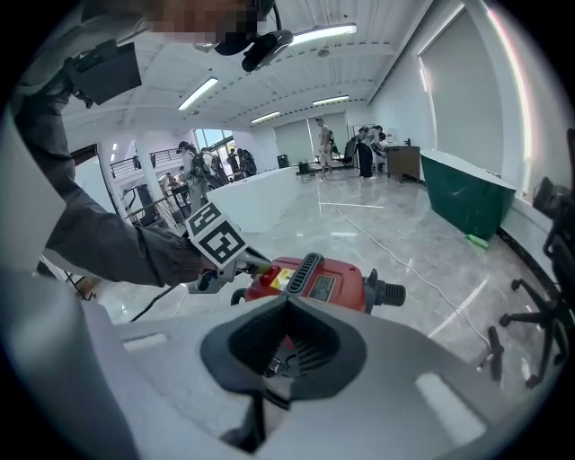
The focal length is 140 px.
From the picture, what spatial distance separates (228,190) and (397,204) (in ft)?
6.822

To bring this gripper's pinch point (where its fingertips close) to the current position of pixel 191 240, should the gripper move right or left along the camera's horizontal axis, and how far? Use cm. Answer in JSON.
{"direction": "left", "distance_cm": 12.7}

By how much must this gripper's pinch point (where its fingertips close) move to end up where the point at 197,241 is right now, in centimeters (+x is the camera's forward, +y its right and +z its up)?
(5.8, -12.0, 3.7)

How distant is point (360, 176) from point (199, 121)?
17.944ft

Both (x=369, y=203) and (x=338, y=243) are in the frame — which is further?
(x=369, y=203)

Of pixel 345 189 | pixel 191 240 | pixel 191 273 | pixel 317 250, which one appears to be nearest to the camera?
pixel 191 240

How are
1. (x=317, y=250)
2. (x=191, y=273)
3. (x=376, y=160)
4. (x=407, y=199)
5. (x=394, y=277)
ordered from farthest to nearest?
1. (x=376, y=160)
2. (x=407, y=199)
3. (x=317, y=250)
4. (x=394, y=277)
5. (x=191, y=273)

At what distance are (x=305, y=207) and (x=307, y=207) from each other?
0.076 meters

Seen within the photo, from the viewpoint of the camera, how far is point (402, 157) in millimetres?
2111

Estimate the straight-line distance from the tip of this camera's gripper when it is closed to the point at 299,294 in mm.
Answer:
121

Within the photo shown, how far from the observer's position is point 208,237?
173 mm

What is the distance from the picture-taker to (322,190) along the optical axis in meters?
2.661

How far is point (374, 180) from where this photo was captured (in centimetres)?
283.3

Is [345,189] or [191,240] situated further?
[345,189]

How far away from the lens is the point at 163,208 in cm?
260.9

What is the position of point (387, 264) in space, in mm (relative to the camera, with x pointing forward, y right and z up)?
(736, 634, -227)

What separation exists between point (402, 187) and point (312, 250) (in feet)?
7.906

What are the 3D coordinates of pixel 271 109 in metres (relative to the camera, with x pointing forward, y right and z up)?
(4.133, -0.661, 4.632)

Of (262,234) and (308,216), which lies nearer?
(262,234)

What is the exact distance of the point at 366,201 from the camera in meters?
1.735

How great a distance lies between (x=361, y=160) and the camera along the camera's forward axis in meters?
2.839

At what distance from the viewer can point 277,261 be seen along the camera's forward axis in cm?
35.7

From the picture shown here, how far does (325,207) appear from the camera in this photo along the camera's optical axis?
183.4 cm

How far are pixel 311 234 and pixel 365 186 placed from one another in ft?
6.577

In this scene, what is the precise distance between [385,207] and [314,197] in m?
1.222

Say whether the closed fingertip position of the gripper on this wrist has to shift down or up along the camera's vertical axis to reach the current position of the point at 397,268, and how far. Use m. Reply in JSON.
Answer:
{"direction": "down", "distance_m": 0.189}

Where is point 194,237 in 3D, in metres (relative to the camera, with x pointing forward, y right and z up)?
(0.164, -0.131, -0.012)
